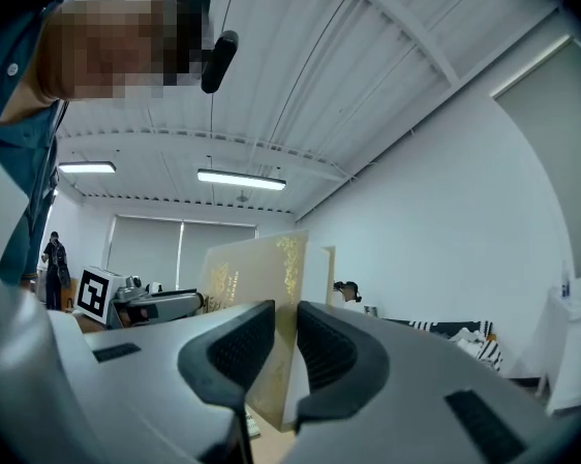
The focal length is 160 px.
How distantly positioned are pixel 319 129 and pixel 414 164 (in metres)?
1.158

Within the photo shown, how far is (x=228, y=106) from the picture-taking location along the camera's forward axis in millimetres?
1243

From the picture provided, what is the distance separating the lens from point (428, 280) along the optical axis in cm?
123.8

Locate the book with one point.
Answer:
(256, 276)

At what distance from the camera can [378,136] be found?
164.7 cm

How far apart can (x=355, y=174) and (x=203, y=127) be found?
207.7cm

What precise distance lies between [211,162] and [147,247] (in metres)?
2.410

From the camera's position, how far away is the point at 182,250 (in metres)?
2.967

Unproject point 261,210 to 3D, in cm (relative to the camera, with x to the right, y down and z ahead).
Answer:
(-71.0, -52.3, 371.4)

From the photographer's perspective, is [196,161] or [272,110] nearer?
[272,110]

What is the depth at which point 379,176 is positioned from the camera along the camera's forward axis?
6.157ft

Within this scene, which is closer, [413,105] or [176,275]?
[413,105]

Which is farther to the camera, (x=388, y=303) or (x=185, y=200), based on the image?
(x=185, y=200)

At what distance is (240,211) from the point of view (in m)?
3.513

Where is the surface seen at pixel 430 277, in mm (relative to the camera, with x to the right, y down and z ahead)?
(1386, 458, 1223)

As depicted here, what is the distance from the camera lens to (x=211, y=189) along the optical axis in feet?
8.675

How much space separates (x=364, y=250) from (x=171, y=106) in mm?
2887

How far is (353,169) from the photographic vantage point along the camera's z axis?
2125 mm
